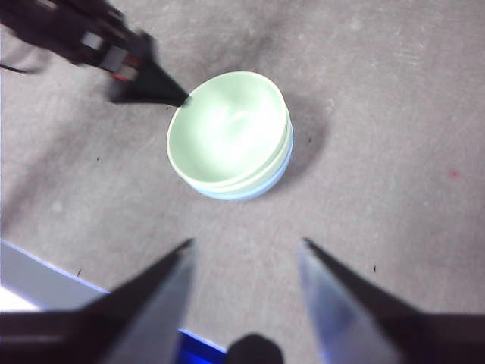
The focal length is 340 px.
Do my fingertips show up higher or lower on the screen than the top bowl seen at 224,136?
Lower

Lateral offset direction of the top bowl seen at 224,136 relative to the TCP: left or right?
left

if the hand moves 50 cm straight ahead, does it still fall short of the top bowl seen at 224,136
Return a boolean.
False

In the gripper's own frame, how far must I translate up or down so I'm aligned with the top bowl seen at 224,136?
Down 2.9 cm

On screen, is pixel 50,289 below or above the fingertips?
Below

